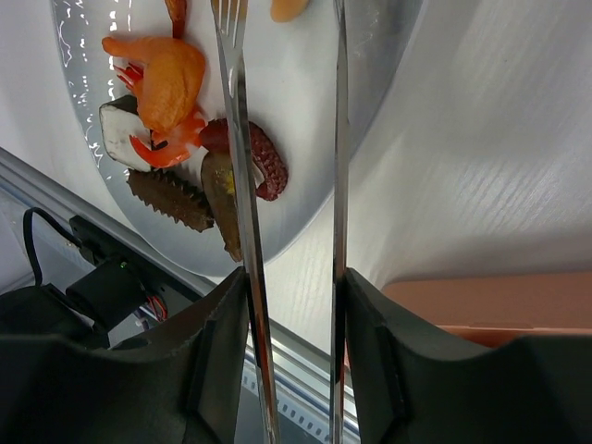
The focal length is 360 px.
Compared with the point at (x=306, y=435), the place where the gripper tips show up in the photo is higher.
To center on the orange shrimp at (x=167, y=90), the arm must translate left.
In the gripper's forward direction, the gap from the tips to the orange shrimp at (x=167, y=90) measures 10.3 cm.
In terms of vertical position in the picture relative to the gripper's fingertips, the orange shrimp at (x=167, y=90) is further up.
